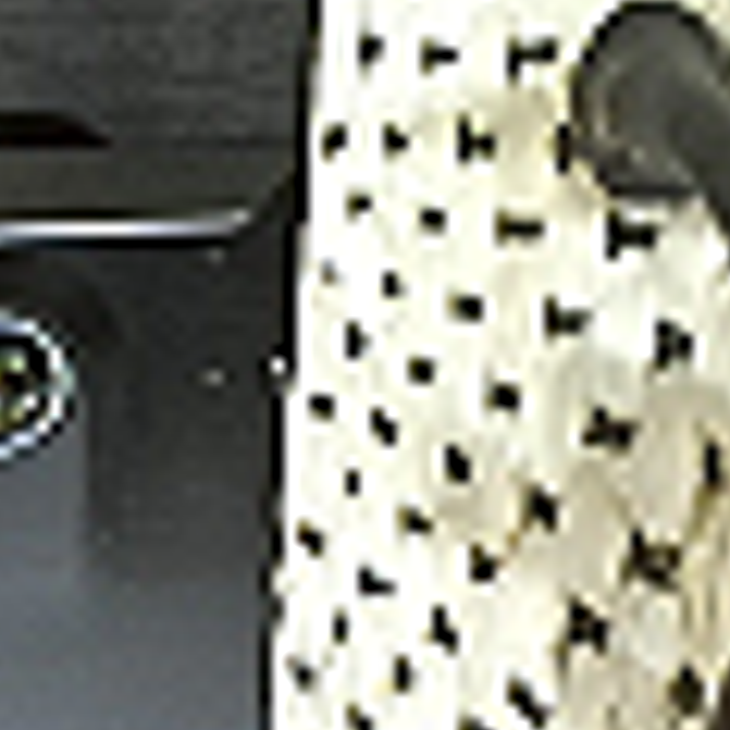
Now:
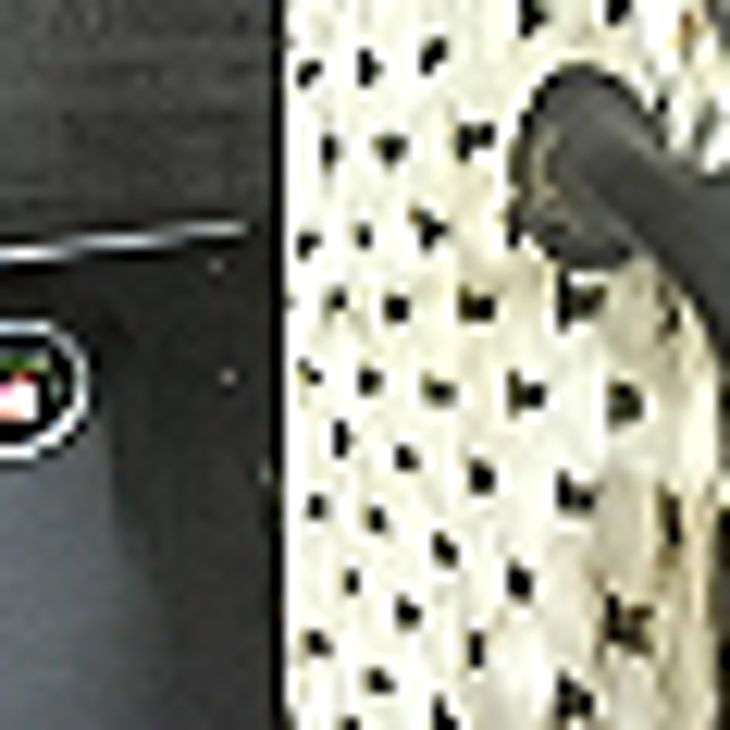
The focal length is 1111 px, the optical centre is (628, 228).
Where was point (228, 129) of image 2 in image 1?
out of view
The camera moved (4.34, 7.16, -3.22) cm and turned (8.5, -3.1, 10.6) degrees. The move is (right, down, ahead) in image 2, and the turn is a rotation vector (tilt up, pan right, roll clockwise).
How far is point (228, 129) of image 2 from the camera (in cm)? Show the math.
Match in image 1: out of view, so can't triangulate
Estimated depth ≈ 75.5 cm
